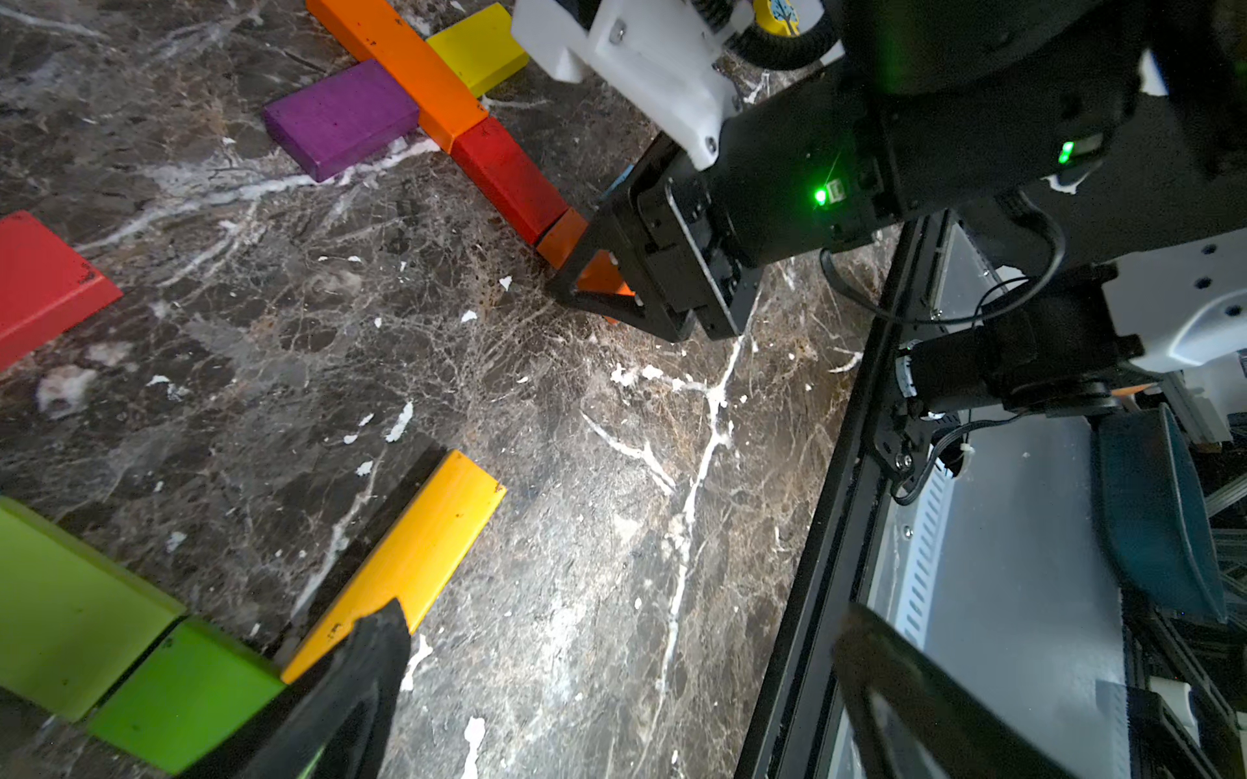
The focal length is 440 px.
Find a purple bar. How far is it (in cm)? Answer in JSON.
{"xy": [335, 123], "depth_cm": 19.5}
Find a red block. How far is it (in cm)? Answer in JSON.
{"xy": [487, 152], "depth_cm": 23.0}
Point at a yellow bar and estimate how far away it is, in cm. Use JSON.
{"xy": [413, 561], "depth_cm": 17.1}
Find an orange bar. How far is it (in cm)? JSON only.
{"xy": [430, 90], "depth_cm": 22.2}
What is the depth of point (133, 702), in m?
0.128
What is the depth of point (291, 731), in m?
0.064
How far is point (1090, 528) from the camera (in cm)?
55.6
